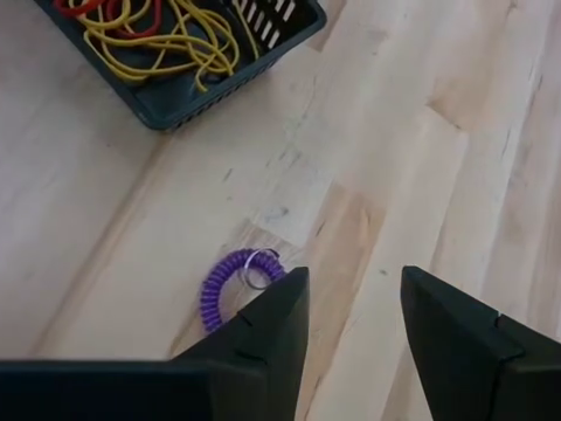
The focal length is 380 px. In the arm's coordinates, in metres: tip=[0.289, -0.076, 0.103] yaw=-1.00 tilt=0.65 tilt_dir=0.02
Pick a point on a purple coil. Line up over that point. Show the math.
Purple coil: at (230, 281)
Going straight down, the gripper lands at: (267, 284)
Offset right in the image ≈ -0.020 m
Offset up in the image ≈ 0.002 m
Image right, in the arm's axes = (cos(yaw), sin(yaw)) = (cos(-1.00), sin(-1.00)) = (0.540, -0.841)
Image up, in the arm's axes = (-sin(yaw), cos(yaw)) = (0.841, 0.540)
Move = offset right × image right + offset up × image up = -0.020 × (0.540, -0.841) + 0.002 × (0.841, 0.540) = (-0.009, 0.018) m
Goal = tip + move = (0.289, -0.076) + (-0.009, 0.018) = (0.280, -0.058) m
Length of the move = √((-0.009)² + 0.018²) = 0.02012 m
Lined up already (within 0.02 m)? 0.02012 ≥ 0.02, so no
